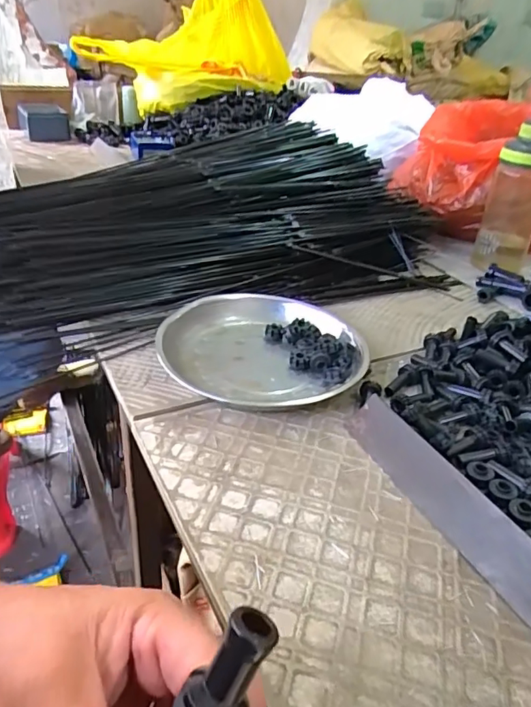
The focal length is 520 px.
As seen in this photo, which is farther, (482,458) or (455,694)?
(482,458)

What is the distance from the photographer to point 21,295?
0.84 metres

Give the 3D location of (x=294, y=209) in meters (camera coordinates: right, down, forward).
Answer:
(0.039, -0.189, 0.685)

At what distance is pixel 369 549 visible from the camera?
1.058 ft

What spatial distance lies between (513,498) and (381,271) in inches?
15.16

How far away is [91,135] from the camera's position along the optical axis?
4.164 feet

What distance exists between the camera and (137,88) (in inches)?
52.18

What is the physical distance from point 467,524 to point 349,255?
0.41 metres

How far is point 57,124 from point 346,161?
93.7 cm

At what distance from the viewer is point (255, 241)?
637 mm

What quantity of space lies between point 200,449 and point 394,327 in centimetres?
28.8

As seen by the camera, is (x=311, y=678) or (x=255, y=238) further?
(x=255, y=238)

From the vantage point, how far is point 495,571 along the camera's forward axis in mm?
309

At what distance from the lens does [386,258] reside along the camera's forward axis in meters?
0.70

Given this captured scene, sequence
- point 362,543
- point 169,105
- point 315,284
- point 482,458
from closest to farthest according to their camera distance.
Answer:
1. point 362,543
2. point 482,458
3. point 315,284
4. point 169,105

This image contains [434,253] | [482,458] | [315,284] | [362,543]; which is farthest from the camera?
[434,253]

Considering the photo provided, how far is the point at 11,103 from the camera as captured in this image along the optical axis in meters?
1.38

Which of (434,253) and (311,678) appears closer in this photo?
(311,678)

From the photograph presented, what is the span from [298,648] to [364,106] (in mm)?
1086

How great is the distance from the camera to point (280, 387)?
0.46 m

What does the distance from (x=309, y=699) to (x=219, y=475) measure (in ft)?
0.50

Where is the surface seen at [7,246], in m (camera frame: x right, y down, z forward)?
(-0.274, -0.114, 0.554)

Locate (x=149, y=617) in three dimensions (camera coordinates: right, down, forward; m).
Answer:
(-0.041, 0.094, 0.187)
